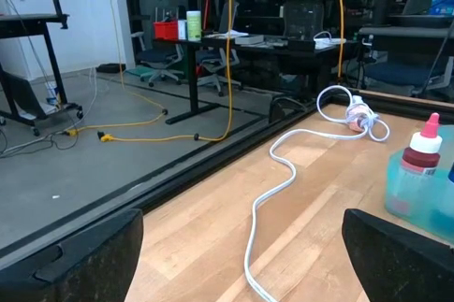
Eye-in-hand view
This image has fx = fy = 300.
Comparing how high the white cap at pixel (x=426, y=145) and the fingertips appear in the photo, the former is higher.
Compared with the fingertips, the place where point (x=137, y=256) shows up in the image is lower.
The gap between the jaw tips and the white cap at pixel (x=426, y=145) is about 299 millimeters.
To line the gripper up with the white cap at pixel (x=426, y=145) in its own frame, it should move 209 millimeters to the right and 26 millimeters down.
